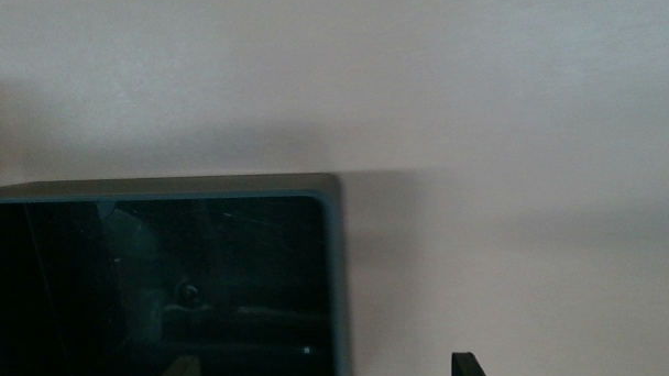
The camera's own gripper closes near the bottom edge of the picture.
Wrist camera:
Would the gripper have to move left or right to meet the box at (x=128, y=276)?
left
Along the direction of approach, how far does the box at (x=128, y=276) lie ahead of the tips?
0.223 m
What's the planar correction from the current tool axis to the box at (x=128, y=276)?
left 0.194 m, down 0.029 m
